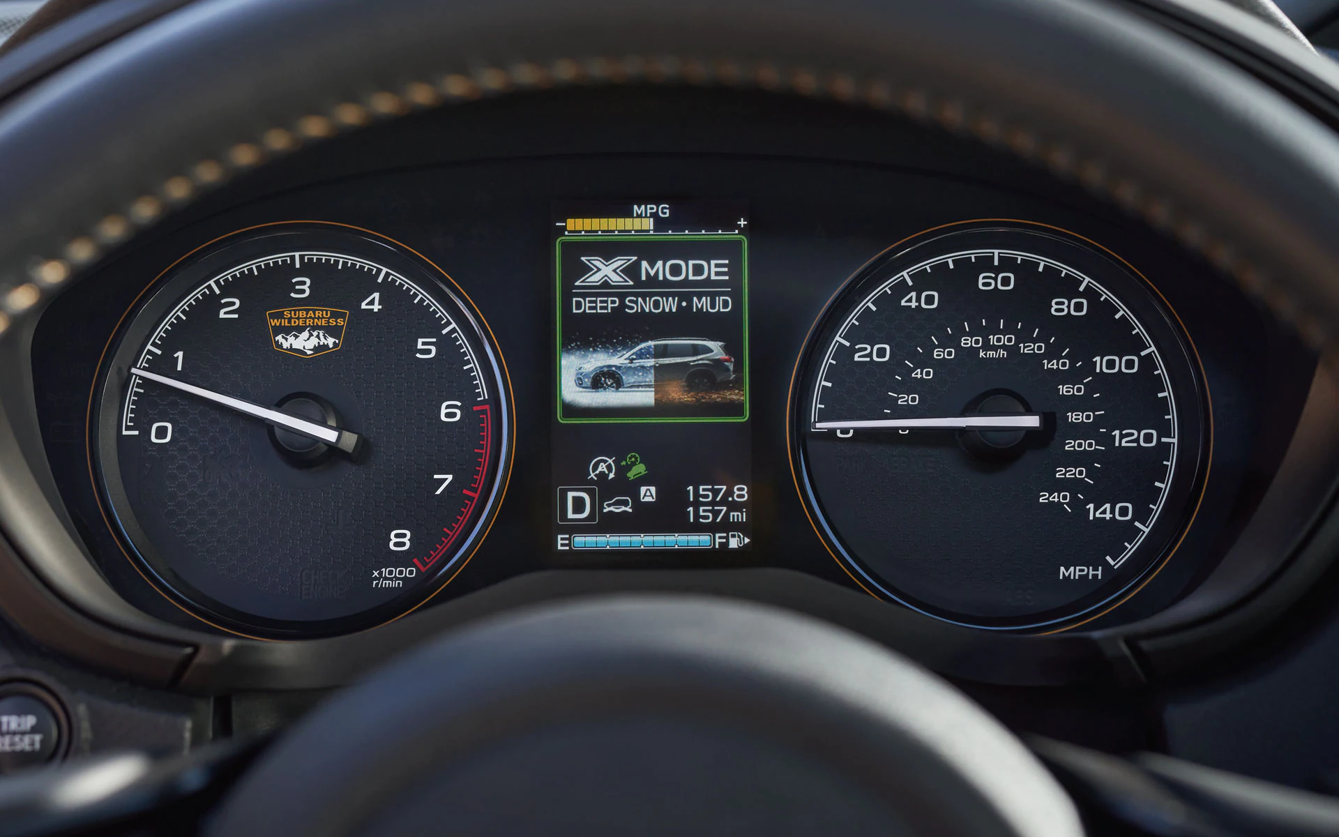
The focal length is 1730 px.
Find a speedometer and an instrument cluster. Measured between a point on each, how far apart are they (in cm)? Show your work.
Speedometer: pixel (1001, 427), depth ~ 44.6 cm
Instrument cluster: pixel (660, 395), depth ~ 45.7 cm
Gap across the image ~ 8.8 cm
Depth gap = 45.7 - 44.6 = 1.1 cm
Total distance = sqrt(gap across the image**2 + depth gap**2) = sqrt(8.8**2 + 1.1**2) = 8.9 cm
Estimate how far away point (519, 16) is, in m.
0.316
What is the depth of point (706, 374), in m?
0.458
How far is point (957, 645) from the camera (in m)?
0.426
